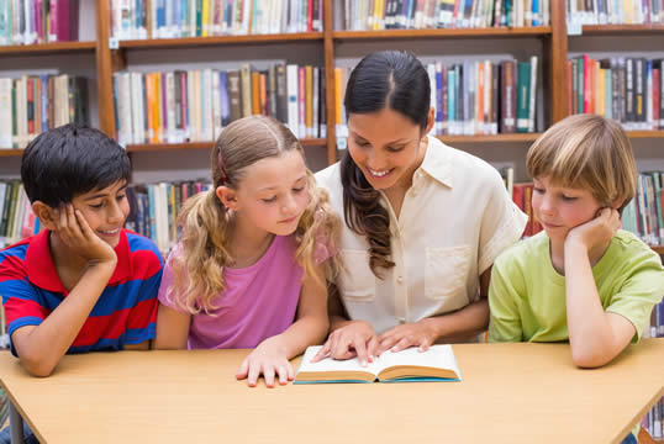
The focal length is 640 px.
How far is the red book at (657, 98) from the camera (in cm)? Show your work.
Opposite edges: (658, 60), (658, 128)
True span ≈ 27.8 cm
Span in pixels = 128 − 60 = 68 px
Distance = focal length × true span ÷ span in pixels = 640 × 27.8 ÷ 68 = 261.6 cm
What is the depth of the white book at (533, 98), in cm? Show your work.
Opposite edges: (534, 55), (532, 132)
True span ≈ 31.1 cm
Span in pixels = √((534 − 532)² + (132 − 55)²) = 77 px
Distance = focal length × true span ÷ span in pixels = 640 × 31.1 ÷ 77 = 258.5 cm
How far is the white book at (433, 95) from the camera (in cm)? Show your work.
Opposite edges: (430, 63), (433, 136)
True span ≈ 29.3 cm
Span in pixels = √((433 − 430)² + (136 − 63)²) = 73 px
Distance = focal length × true span ÷ span in pixels = 640 × 29.3 ÷ 73 = 256.9 cm
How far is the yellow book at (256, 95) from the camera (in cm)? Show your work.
Opposite edges: (255, 71), (256, 114)
True span ≈ 17.6 cm
Span in pixels = √((256 − 255)² + (114 − 71)²) = 43 px
Distance = focal length × true span ÷ span in pixels = 640 × 17.6 ÷ 43 = 262.0 cm
